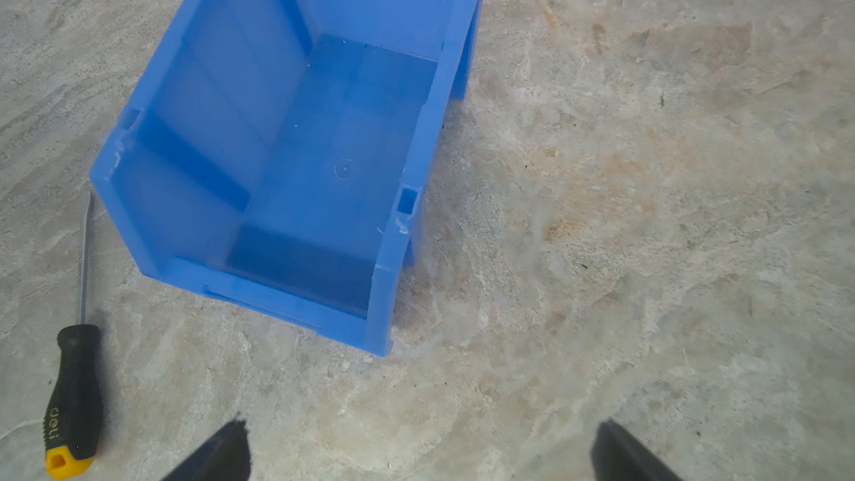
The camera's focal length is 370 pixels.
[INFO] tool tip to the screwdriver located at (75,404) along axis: 98 millimeters
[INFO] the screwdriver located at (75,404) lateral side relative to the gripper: Left
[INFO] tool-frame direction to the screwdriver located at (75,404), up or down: Down
